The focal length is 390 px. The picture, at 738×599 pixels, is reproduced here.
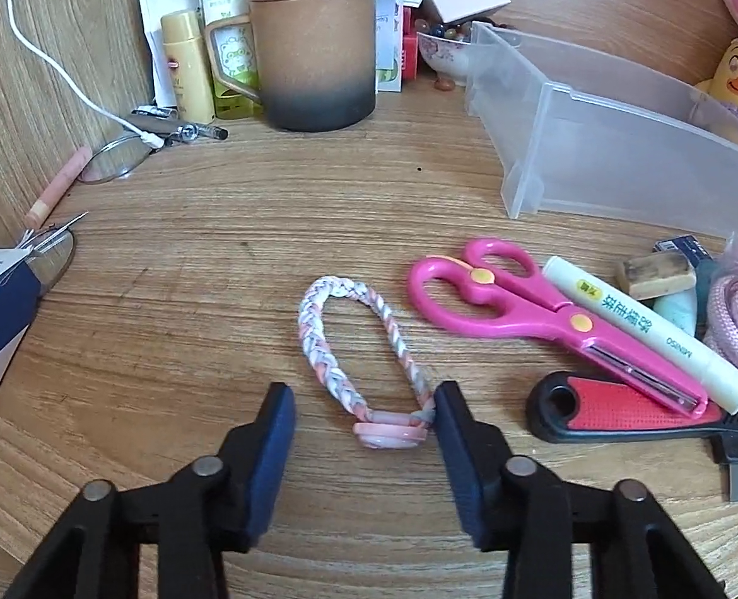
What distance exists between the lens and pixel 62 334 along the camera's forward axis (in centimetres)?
14.3

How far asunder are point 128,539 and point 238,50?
301mm

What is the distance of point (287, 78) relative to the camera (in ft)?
0.729

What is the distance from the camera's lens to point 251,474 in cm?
7.2

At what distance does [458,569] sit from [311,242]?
0.492 ft

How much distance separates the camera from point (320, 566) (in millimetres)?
93

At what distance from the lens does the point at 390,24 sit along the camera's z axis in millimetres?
265

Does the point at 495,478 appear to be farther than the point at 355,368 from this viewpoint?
No

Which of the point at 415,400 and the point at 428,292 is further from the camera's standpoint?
the point at 428,292

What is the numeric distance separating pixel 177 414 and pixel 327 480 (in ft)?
0.195

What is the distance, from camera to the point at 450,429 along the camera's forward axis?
0.305 feet

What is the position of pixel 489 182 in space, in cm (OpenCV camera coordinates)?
(7.3, -7.1, 21.8)

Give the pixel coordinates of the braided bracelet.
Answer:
(347, 342)

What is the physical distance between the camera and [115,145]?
255 millimetres

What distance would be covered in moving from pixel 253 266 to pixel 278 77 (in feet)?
0.474

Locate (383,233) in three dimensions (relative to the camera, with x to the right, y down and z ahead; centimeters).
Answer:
(0.7, -3.2, 18.5)

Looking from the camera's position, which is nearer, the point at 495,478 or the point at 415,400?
the point at 495,478

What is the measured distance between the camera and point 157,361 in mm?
137
